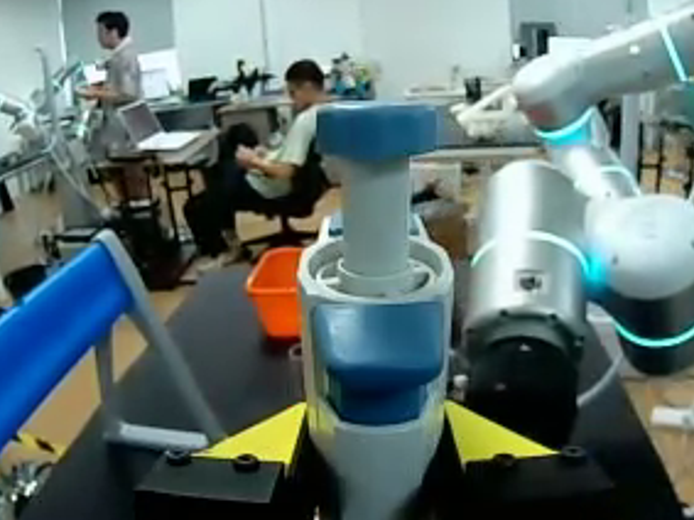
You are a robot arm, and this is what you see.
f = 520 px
**Question:** Can you see whether the point at (543, 195) or the point at (675, 221) is farther from the camera?
A. the point at (543, 195)
B. the point at (675, 221)
**Answer:** A

**Question:** How far does the point at (445, 33) lie from the point of view of this shot?
A. 130 centimetres
B. 255 centimetres
C. 66 centimetres
D. 501 centimetres
**Answer:** D

**Question:** Is the point at (160, 28) located more distant from the camera compared to the point at (499, 307)?
A. No
B. Yes
**Answer:** B

**Question:** How far is the point at (121, 131) from where the picture was taken?
A. 758 centimetres
B. 481 centimetres
C. 193 centimetres
D. 305 centimetres
**Answer:** D

**Question:** I want to know how far the point at (499, 307) is from the point at (121, 131).
A. 322 centimetres
B. 162 centimetres
**Answer:** A

**Question:** What depth does the camera see the point at (589, 18) at?
A. 1097 centimetres
B. 726 centimetres
C. 318 centimetres
D. 480 centimetres
**Answer:** D

